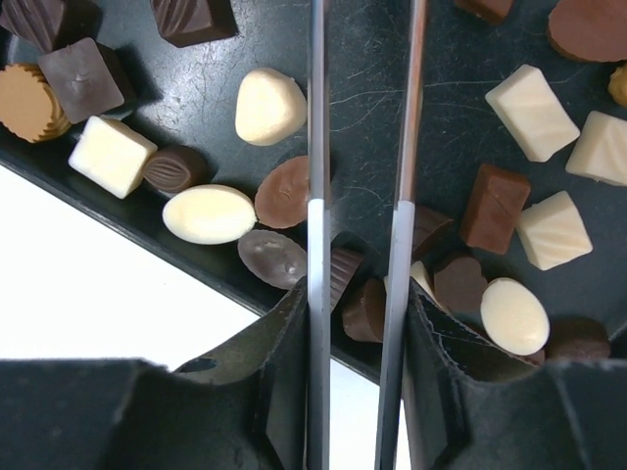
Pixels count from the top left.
Distance of the chocolate at [82, 70] from the lens? A rough figure will do.
17 cm
how wide the chocolate at [82, 70] is? A rough figure will do.
3 cm
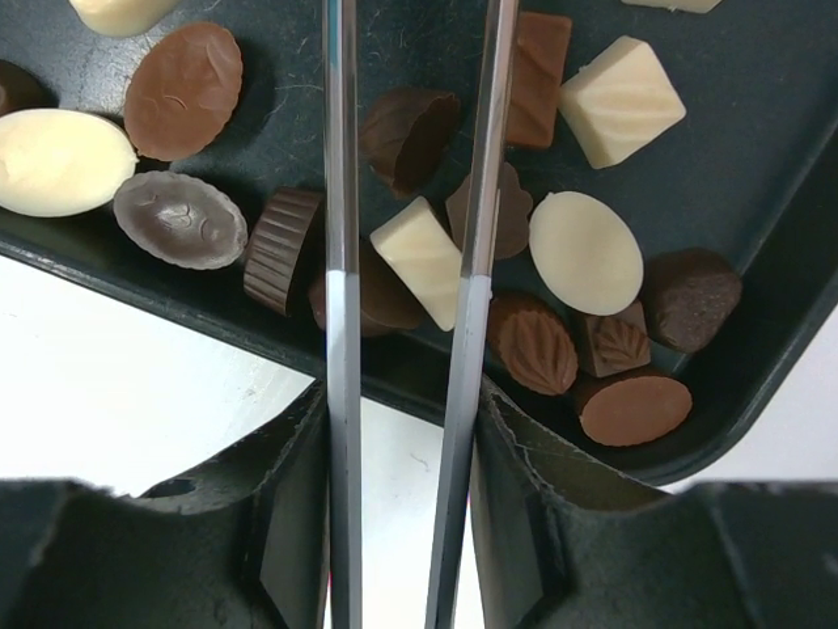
Distance of the black tray at [817, 81] from the lens? A rough figure will do.
17 cm
how wide the brown chocolate at [694, 285] is? A rough figure will do.
3 cm
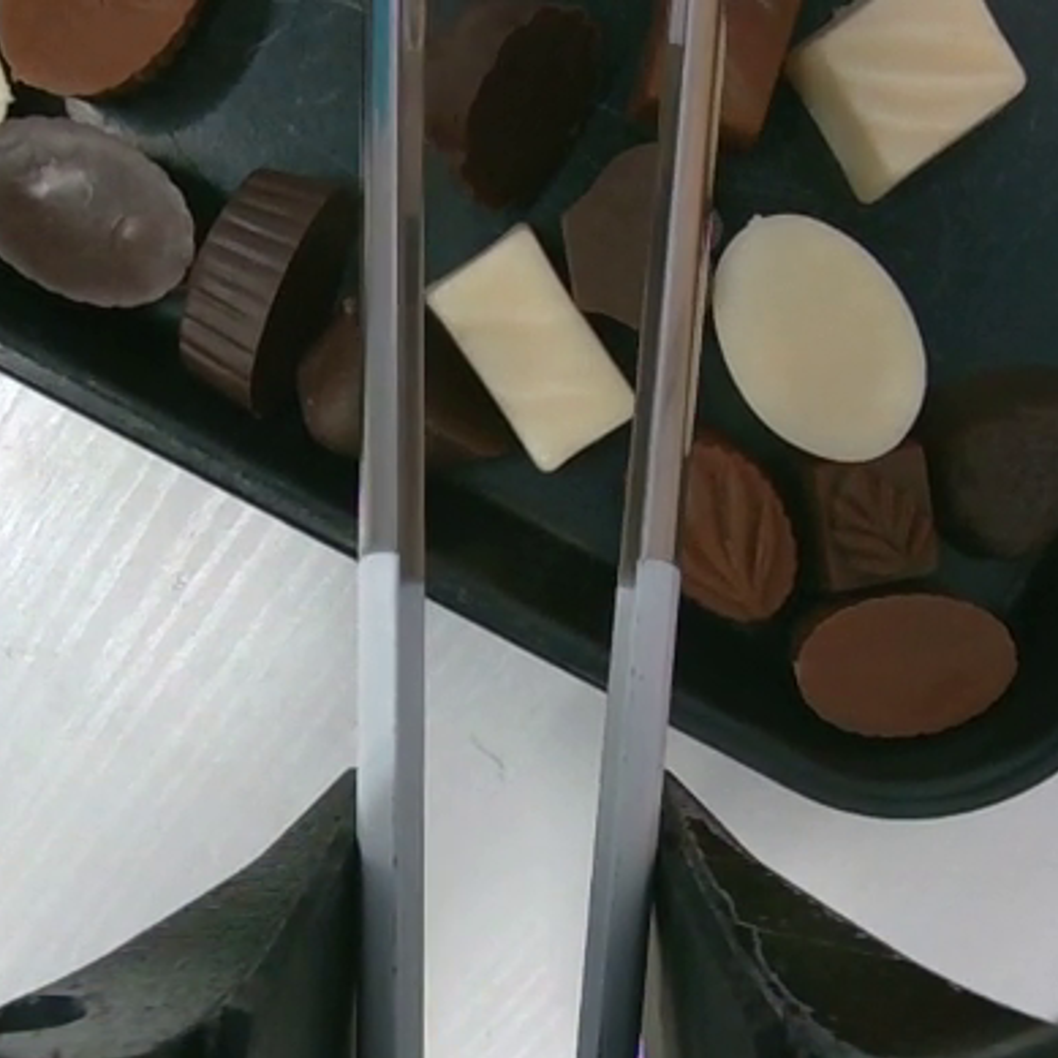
Distance of the brown chocolate at [273, 259] from the lens? A rough figure will do.
17 cm
